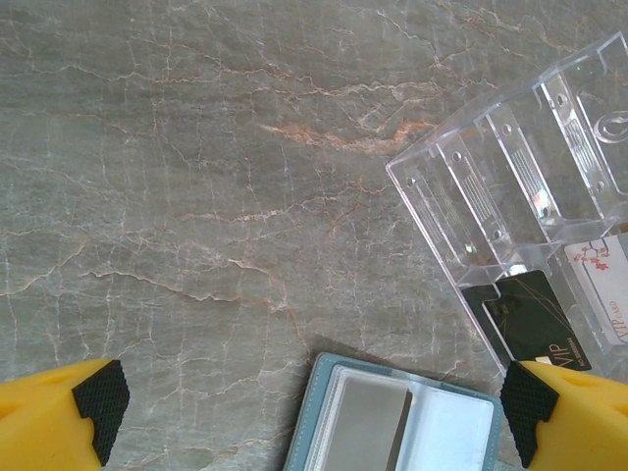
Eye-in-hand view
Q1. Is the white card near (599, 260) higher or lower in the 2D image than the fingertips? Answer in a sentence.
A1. In the 2D image, the white card near (599, 260) appears higher than the fingertips.

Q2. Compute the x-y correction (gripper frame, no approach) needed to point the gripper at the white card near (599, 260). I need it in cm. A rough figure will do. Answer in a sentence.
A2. The gripper should go 18 cm right and 5 cm down.

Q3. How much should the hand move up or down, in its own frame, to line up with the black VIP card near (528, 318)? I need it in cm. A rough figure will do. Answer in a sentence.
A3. You'd move 9 cm down.

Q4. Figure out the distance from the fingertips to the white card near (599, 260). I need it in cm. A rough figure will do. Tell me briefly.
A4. About 24 cm straight-line.

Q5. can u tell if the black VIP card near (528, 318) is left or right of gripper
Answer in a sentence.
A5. That's right.

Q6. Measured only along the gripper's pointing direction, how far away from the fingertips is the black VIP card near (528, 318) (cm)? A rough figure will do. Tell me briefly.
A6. 14 cm from the fingertips.

